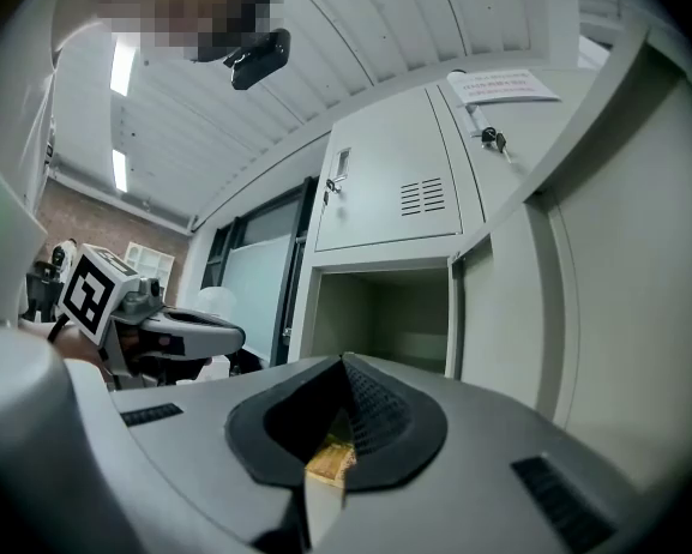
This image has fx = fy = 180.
The distance from the camera to the spot at pixel (473, 368) comes out to 0.5ft.
Along the camera's viewing axis, the spot at pixel (246, 232) is 8.1ft out.
The distance from the camera to the spot at pixel (212, 254) is 9.9ft.
Comparing how far the spot at pixel (284, 251) and the spot at pixel (488, 257) are from the camera, the nearer is the spot at pixel (488, 257).
The distance from the camera to the spot at pixel (274, 139) is 4.9ft.
The spot at pixel (417, 301) is at a depth of 2.0ft.
A string stretched from the spot at pixel (274, 139) to the spot at pixel (246, 232) would measure 4.7ft.
The distance from the spot at pixel (284, 251) to the spot at pixel (212, 254) is 7.9ft.
